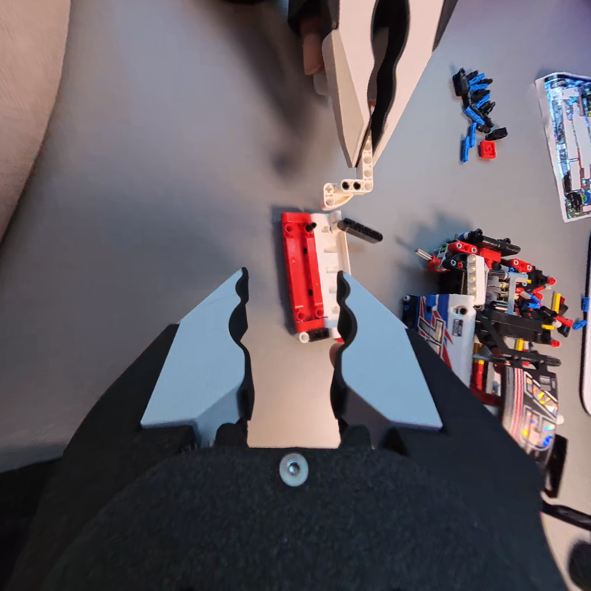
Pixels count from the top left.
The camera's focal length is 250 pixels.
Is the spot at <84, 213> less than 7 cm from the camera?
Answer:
no
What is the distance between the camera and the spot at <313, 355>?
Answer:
19.5 cm
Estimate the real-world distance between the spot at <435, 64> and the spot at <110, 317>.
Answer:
35.7 cm
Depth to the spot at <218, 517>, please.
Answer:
4.3 cm
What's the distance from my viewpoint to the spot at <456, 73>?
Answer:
24.7 cm
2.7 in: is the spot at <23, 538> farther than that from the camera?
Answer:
yes
